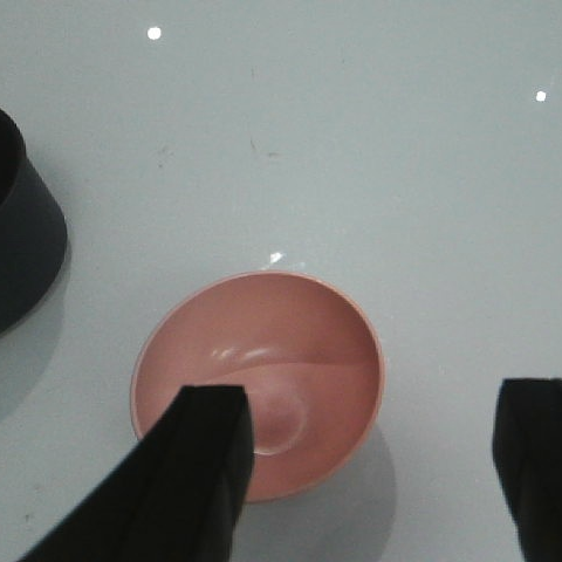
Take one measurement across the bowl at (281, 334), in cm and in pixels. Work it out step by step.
Real size ≈ 13.3 cm
Opposite edges: (164, 319), (364, 437)
Apparent size = √((364 - 164)² + (437 - 319)²) = 232 px
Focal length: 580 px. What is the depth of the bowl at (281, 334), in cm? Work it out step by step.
Depth = focal length · real size / apparent size = 580 · 13.3 / 232 = 33.2 cm
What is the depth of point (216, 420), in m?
0.098
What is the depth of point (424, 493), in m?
0.334
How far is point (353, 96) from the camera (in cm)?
54.7
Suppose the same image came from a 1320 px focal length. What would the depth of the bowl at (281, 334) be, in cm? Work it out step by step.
Depth = focal length · real size / apparent size = 1320 · 13.3 / 232 = 75.7 cm
